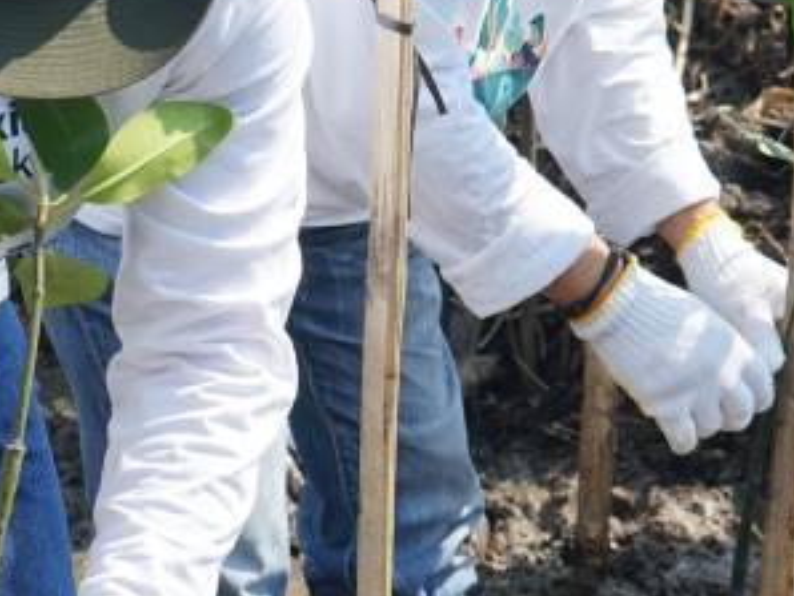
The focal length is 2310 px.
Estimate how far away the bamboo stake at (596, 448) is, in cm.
377.5
